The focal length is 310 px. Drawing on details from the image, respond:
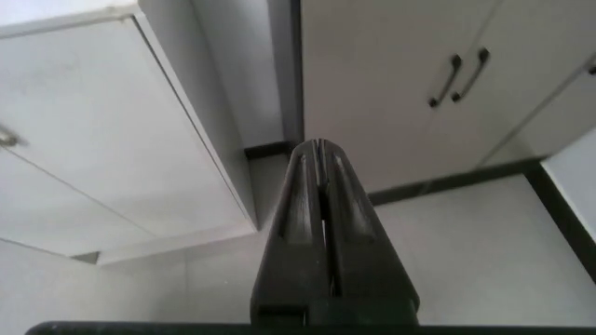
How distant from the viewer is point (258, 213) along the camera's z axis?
1.091 meters

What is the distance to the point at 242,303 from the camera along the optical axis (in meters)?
0.926

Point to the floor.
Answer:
(466, 243)
